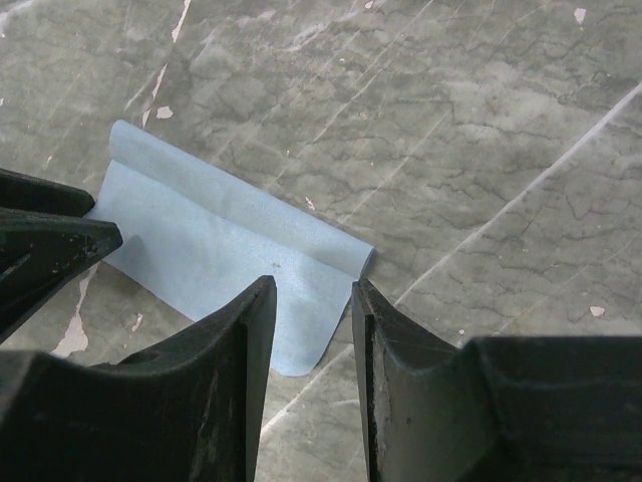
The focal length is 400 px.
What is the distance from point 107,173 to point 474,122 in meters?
0.173

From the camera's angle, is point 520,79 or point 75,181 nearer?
point 520,79

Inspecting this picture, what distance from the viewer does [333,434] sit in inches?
6.60

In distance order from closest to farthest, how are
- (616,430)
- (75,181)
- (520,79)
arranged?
(616,430) < (520,79) < (75,181)

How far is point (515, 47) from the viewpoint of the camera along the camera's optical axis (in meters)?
0.149

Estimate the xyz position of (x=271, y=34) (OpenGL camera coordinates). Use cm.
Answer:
(-2.5, 9.0, -17.4)

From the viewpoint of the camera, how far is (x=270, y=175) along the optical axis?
17.5 centimetres

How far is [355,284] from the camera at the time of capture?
0.147 metres

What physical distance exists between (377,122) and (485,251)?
0.067 metres

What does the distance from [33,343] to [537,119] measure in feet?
0.871

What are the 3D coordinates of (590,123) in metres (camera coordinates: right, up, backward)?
(0.095, 0.042, -0.142)

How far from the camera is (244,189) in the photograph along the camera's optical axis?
172mm

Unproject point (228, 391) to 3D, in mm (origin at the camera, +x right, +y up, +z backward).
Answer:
(-20, -31, -80)

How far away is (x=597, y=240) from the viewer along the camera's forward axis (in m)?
0.142

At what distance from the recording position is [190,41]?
184mm

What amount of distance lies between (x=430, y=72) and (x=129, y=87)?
14.4 centimetres

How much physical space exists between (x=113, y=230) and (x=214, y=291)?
0.175 ft

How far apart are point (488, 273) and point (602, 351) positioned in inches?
4.72

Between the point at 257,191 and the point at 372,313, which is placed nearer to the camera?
the point at 372,313

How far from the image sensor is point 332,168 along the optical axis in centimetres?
16.7

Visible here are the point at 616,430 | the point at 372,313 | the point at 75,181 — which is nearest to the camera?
the point at 616,430

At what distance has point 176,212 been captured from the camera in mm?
185

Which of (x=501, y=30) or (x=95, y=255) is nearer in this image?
(x=501, y=30)
